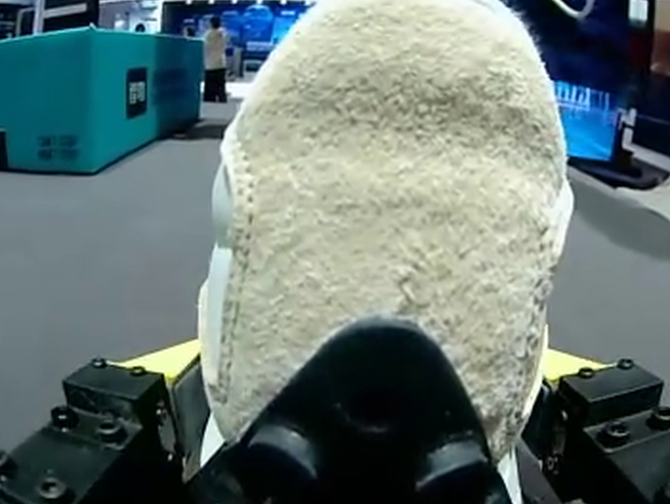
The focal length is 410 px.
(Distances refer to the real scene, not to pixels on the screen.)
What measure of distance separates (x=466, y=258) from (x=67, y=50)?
39.5 cm

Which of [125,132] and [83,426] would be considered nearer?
[83,426]

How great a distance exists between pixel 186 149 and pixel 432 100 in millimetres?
443

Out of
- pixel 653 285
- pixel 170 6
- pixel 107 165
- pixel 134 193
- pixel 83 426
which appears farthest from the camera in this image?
pixel 170 6

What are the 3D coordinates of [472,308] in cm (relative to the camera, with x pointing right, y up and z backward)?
(2.2, -0.9, -6.1)

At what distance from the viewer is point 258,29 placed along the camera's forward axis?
5.107 m

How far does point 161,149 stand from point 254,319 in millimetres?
445

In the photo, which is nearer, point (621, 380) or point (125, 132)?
point (621, 380)

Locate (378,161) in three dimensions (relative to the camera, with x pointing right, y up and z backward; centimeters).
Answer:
(0.7, 1.4, -6.2)

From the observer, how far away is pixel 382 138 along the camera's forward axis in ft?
0.204

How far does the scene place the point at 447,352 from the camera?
61 millimetres

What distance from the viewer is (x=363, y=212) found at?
0.205 ft

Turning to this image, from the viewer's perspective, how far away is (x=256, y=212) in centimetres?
6.6

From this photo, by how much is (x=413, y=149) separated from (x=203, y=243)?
19.9cm

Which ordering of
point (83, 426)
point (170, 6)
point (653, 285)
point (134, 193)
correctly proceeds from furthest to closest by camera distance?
1. point (170, 6)
2. point (134, 193)
3. point (653, 285)
4. point (83, 426)

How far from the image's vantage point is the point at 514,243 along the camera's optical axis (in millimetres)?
62

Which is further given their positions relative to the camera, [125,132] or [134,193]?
[125,132]

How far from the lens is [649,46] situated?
141.77 inches

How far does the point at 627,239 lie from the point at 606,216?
6.1 cm

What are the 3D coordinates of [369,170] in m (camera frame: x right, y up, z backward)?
(0.005, 0.013, -0.063)

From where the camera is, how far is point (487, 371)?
61mm

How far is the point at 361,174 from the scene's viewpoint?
6.3cm

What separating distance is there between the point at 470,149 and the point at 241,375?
2.13 inches
